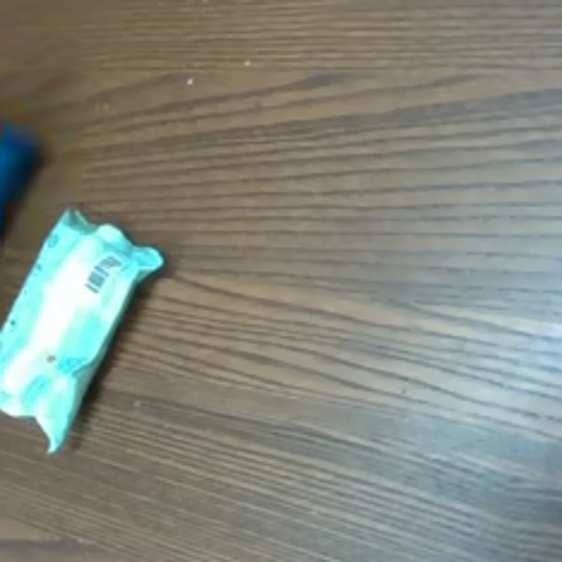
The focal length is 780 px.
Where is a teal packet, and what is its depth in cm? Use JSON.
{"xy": [87, 272], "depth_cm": 44.3}
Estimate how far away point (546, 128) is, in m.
0.38
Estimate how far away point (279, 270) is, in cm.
42.6
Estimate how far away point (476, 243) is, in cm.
38.3
